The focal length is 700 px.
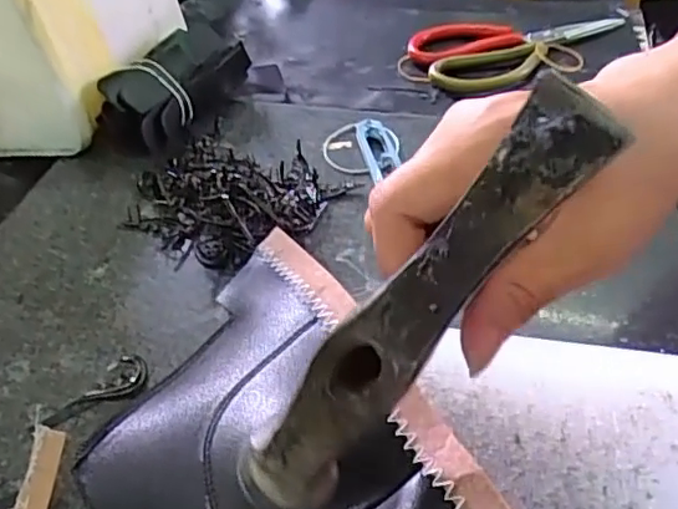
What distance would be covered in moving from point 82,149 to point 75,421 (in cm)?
22.0

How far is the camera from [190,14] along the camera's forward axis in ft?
2.265

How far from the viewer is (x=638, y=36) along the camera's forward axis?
62.5 centimetres

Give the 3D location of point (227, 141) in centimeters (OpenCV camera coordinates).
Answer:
(-7.8, -8.0, 48.5)

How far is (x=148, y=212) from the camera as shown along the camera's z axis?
1.388ft

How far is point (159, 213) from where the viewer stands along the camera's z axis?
0.420 meters

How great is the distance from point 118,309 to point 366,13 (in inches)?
17.25

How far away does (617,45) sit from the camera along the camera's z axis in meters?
0.625

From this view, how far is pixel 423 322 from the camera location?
0.163m

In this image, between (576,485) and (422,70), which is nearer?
(576,485)

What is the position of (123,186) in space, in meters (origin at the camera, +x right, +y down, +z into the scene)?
(-0.138, -0.044, 0.448)

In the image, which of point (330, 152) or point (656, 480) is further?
point (330, 152)

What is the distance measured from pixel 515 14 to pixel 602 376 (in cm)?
45.7

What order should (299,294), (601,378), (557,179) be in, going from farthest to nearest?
(299,294) → (601,378) → (557,179)

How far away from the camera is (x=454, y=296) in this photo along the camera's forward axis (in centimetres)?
16.2

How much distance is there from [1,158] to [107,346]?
0.756ft

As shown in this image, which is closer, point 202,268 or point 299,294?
point 299,294

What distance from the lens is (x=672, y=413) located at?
280 mm

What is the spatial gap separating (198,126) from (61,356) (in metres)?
0.201

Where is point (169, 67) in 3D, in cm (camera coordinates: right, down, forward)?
(-11.8, -13.0, 47.9)

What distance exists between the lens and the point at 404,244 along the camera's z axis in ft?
0.714

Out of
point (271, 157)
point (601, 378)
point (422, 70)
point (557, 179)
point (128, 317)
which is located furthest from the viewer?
point (422, 70)

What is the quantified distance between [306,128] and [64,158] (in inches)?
6.62
